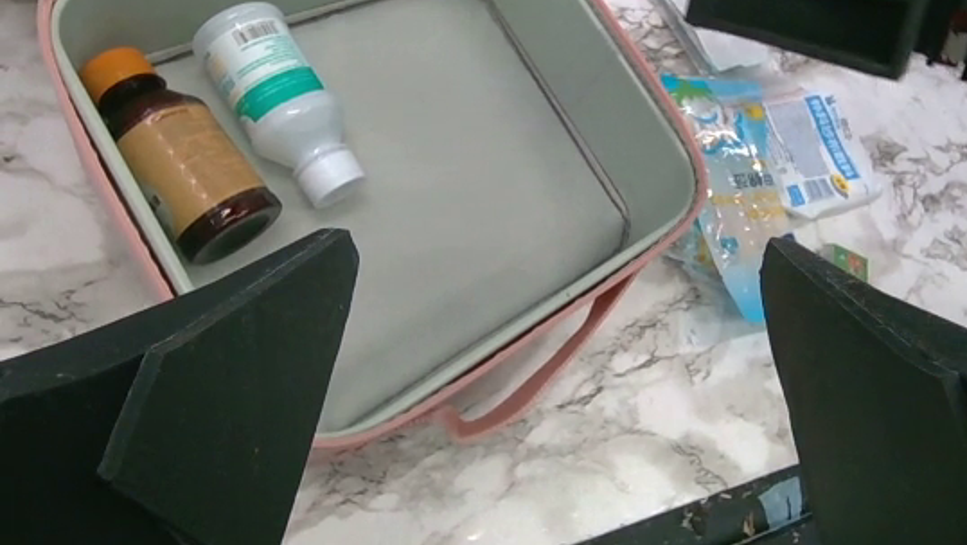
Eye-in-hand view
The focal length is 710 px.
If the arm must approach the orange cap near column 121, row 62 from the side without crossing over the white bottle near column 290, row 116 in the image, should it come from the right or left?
Left
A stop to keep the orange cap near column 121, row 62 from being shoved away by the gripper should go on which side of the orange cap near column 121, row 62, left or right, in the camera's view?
Left
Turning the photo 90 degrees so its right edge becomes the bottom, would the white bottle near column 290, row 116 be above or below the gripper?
Above
